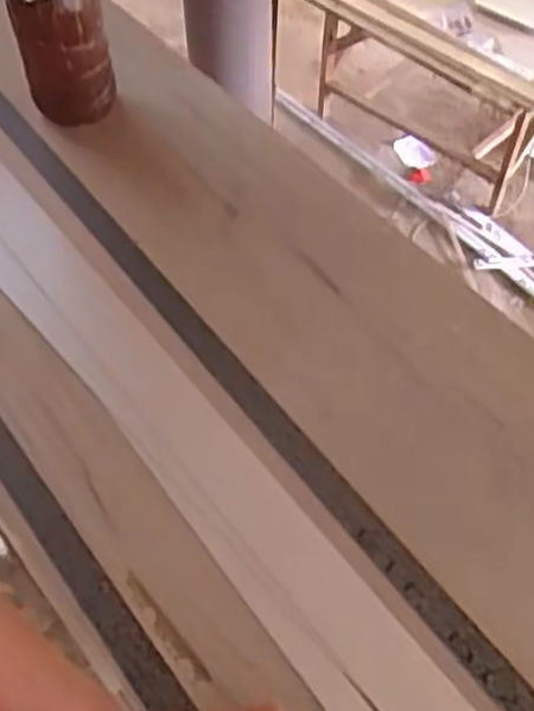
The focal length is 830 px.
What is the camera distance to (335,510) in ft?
1.957

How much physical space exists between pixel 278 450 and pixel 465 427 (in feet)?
0.472

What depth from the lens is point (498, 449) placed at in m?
0.617

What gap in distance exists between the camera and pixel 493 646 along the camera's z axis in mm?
542

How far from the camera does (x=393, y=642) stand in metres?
0.541

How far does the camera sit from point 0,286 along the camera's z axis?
0.735 m

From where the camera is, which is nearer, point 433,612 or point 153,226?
point 433,612

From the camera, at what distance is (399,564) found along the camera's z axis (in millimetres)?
571

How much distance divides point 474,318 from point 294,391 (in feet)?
0.514

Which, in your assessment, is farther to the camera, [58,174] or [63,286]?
[58,174]

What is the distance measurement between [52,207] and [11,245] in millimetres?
53

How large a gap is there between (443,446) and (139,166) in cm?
40.5

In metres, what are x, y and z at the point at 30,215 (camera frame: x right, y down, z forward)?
(-0.221, -0.133, 0.777)

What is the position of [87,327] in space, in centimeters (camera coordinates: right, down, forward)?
(-15.0, -2.4, 70.2)

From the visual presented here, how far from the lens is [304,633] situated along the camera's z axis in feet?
1.815

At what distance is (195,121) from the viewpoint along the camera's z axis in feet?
2.823

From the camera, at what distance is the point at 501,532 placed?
585mm

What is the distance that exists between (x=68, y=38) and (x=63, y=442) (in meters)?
0.381

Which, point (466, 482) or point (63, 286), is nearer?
point (466, 482)

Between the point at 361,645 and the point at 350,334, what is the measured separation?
24.3 centimetres

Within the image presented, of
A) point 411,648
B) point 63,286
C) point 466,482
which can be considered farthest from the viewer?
point 63,286

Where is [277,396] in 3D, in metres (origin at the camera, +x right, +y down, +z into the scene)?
(0.008, 0.031, 0.655)

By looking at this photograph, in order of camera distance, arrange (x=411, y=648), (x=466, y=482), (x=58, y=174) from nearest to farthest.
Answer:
(x=411, y=648) < (x=466, y=482) < (x=58, y=174)
